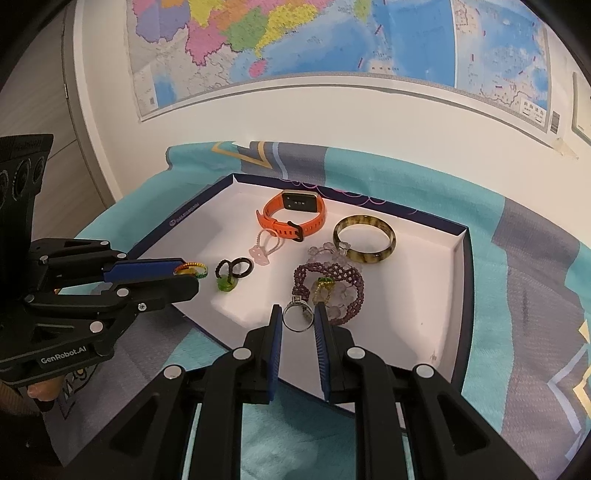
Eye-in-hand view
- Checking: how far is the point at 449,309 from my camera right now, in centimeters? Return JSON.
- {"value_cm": 15}
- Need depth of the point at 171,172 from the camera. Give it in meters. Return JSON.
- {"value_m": 0.44}
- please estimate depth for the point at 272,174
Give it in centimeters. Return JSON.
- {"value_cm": 36}
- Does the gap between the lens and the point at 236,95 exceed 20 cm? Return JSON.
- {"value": true}
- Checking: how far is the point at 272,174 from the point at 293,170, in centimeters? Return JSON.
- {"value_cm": 4}
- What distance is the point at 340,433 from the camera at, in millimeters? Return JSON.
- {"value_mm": 102}
